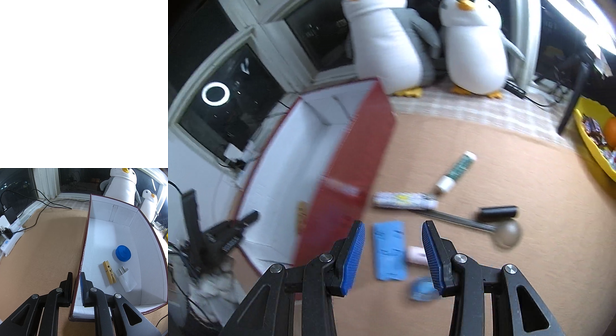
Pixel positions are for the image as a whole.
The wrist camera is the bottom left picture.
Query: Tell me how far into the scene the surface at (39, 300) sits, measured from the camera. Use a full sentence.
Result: Seen from the camera, the surface at (39, 300) lies at a depth of 59 millimeters.
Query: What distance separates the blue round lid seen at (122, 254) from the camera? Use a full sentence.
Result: The blue round lid seen at (122, 254) appears at a camera distance of 202 millimeters.
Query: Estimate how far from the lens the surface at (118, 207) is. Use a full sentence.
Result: Along the camera's viewing axis, the surface at (118, 207) is 237 millimeters out.
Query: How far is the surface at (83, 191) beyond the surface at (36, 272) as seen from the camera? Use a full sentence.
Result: The depth gap between the surface at (36, 272) and the farther surface at (83, 191) is 243 millimeters.
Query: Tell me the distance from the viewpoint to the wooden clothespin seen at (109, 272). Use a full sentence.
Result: The camera is separated from the wooden clothespin seen at (109, 272) by 178 millimeters.
